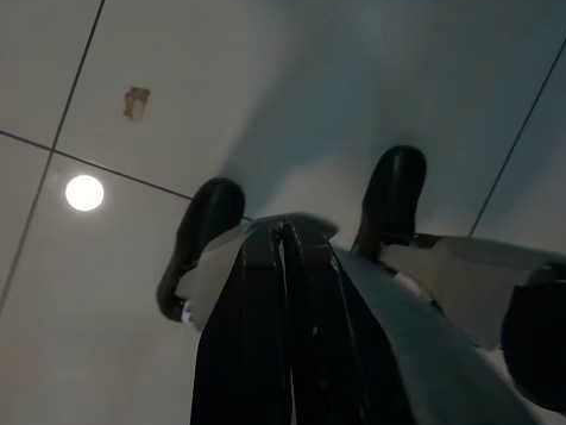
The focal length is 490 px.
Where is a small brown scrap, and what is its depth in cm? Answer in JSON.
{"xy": [136, 101], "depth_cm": 59.6}
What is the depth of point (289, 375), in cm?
7.0
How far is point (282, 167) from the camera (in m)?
0.63
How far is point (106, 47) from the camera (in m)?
0.58
